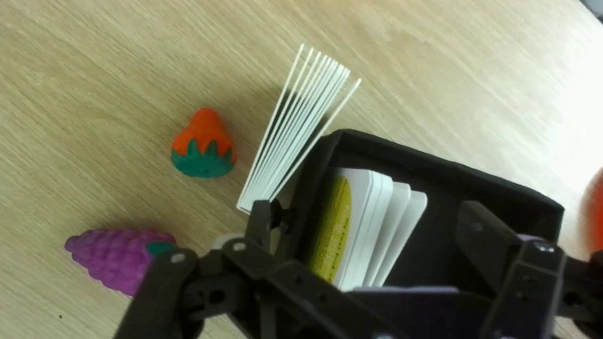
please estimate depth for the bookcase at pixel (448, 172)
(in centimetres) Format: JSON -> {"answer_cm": 24.0}
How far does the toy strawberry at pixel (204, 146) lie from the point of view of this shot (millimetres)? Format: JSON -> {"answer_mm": 220}
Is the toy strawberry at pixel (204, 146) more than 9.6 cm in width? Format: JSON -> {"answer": false}
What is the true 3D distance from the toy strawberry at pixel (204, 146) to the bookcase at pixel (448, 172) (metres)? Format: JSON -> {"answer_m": 0.166}
